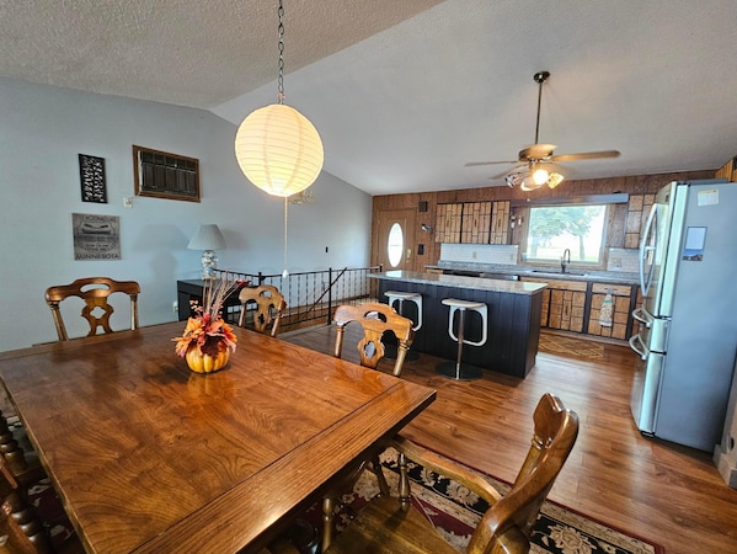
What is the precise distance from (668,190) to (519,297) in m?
1.38

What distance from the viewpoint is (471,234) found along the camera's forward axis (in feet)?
19.8

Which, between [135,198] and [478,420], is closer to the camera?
[478,420]

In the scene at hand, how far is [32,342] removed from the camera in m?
3.52

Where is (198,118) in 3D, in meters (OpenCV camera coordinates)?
(-2.33, -2.17, 4.59)

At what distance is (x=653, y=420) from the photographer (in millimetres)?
2231

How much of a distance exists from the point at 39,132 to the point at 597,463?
18.5 feet

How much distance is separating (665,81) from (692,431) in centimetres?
276

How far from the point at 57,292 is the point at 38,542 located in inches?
72.2

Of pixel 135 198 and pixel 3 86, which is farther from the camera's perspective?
pixel 135 198

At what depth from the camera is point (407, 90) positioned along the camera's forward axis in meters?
3.46

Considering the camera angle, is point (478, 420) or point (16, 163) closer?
point (478, 420)

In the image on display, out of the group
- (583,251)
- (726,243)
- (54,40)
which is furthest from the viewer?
(583,251)

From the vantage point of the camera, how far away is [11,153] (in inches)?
129

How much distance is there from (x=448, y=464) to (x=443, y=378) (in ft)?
7.40

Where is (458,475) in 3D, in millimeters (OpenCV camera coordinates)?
(269, 594, 964)

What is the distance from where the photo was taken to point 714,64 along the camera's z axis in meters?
2.50

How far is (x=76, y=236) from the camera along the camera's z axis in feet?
12.1

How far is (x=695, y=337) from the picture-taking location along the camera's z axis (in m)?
2.07

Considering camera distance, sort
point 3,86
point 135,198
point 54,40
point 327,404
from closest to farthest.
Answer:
point 327,404 → point 54,40 → point 3,86 → point 135,198

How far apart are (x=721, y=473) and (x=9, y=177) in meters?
6.19

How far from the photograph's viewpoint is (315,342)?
164 inches

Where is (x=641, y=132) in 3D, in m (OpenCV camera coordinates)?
(2.97, -1.56, 3.54)
